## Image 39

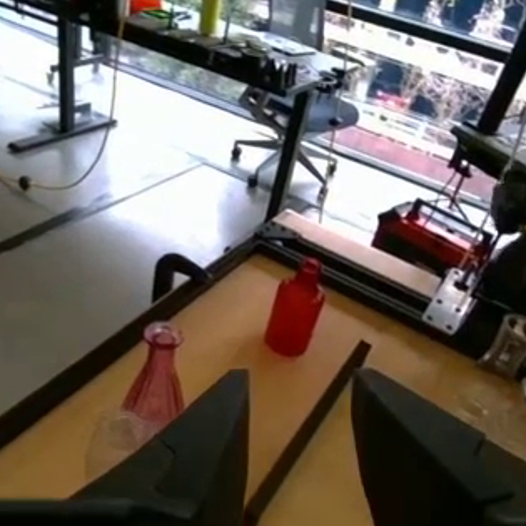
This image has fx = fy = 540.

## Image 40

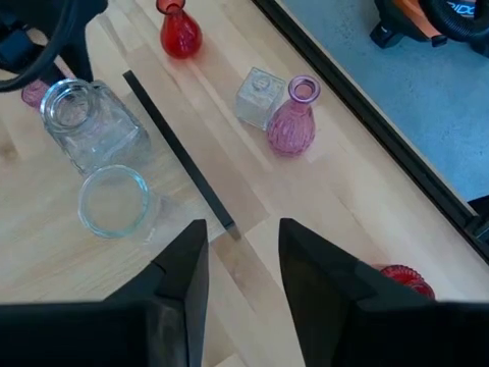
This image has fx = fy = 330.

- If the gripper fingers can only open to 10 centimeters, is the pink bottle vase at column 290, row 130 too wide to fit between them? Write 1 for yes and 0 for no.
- 0
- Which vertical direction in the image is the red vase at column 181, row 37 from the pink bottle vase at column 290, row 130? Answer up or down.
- Up
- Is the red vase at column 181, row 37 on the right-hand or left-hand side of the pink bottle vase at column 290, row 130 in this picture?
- Left
